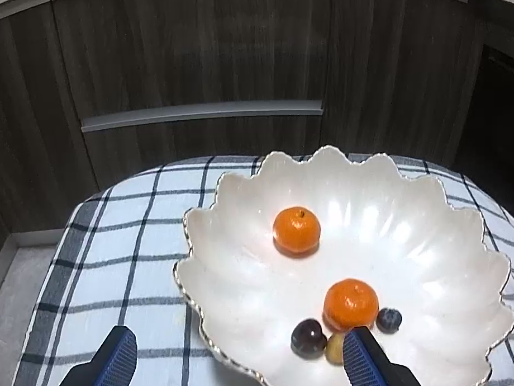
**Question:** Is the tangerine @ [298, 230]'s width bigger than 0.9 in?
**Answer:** Yes

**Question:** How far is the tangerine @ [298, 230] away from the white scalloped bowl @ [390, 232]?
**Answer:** 4.3 in

